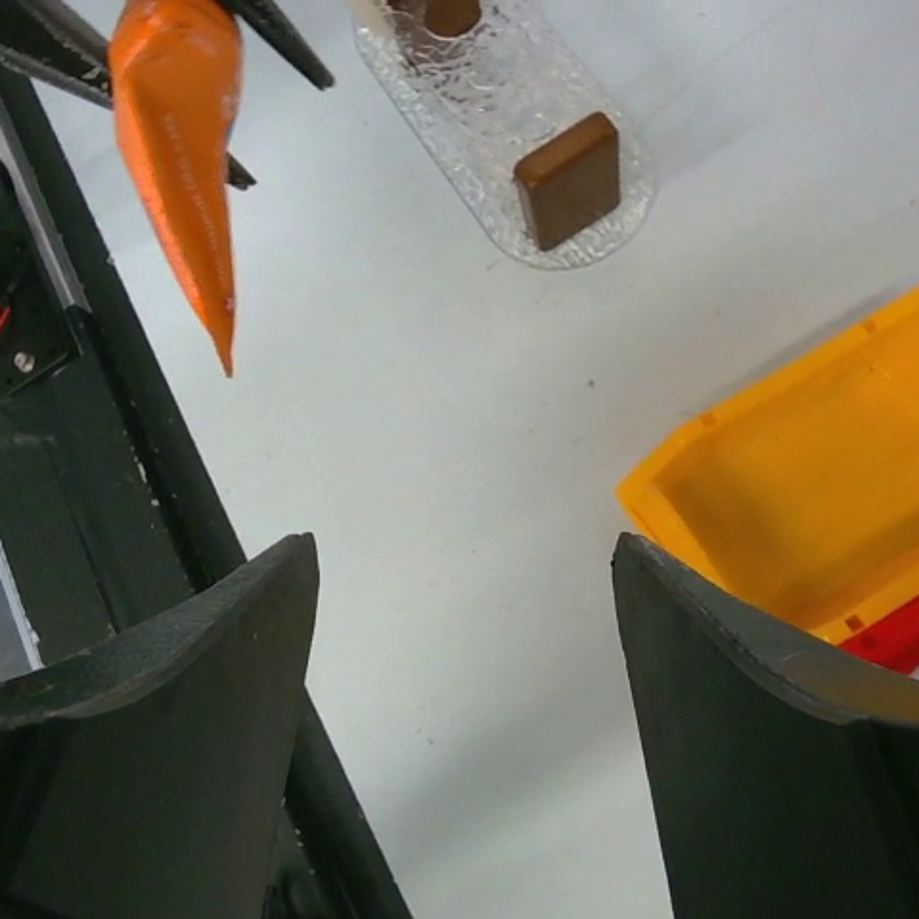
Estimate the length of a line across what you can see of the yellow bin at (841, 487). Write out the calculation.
Real span ≈ 11.8 cm
Edges: (784, 368), (915, 593)
Span in pixels = √((915 - 784)² + (593 - 368)²) = 260 px
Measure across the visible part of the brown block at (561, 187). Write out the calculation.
Real span ≈ 6.1 cm
Edges: (525, 211), (617, 152)
Span in pixels = √((617 - 525)² + (211 - 152)²) = 109 px
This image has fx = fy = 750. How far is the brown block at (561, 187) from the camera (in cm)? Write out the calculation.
Depth = focal length · real span / span in pixels = 750 · 6.1 / 109 = 42.0 cm
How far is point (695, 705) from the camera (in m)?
0.097
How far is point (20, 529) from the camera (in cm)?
52.6
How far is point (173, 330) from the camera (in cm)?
53.7
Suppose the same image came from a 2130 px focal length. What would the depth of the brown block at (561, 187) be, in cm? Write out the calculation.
Depth = focal length · real span / span in pixels = 2130 · 6.1 / 109 = 119.2 cm
